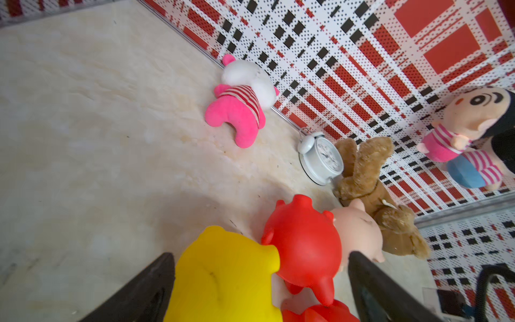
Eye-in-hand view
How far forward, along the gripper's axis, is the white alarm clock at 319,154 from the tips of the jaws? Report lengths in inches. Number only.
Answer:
13
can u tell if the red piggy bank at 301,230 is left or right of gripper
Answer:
right
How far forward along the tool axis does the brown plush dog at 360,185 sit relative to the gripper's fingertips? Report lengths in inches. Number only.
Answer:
12
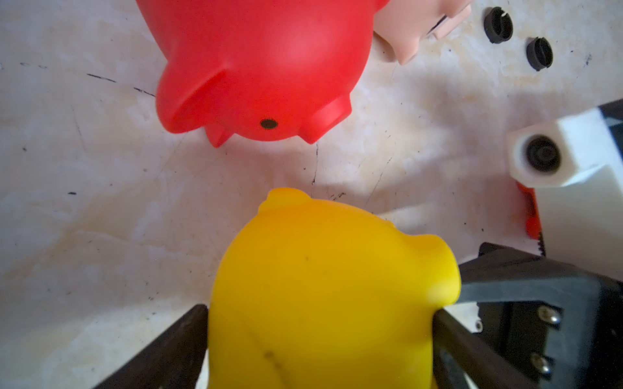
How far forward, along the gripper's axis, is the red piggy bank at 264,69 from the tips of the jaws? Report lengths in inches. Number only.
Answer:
1
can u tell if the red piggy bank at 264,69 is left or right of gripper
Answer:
left
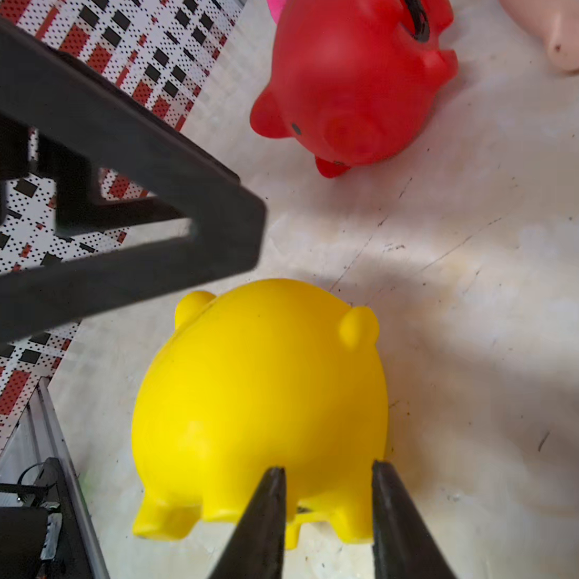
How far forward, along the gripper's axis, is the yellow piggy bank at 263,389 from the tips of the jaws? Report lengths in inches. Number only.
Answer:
1
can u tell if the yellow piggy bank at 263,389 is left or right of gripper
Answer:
left
